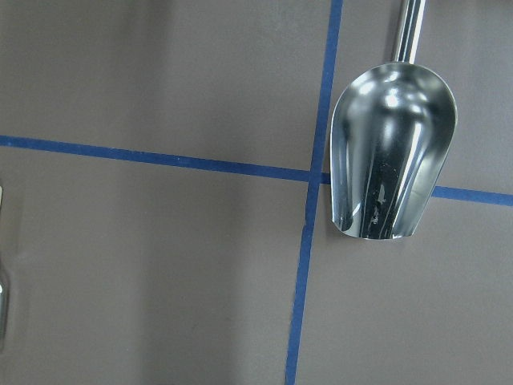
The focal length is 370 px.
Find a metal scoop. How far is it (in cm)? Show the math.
Pixel: (392, 153)
Edge pixels: (360, 237), (423, 18)
Size in pixels = sqrt((423 - 360)^2 + (237 - 18)^2) = 228 px
Actual size ≈ 20.3 cm
Depth = focal length * actual size / size in pixels = 370 * 20.3 / 228 = 32.9 cm
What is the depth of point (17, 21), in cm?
34.6
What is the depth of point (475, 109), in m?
0.328
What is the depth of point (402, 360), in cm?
33.1
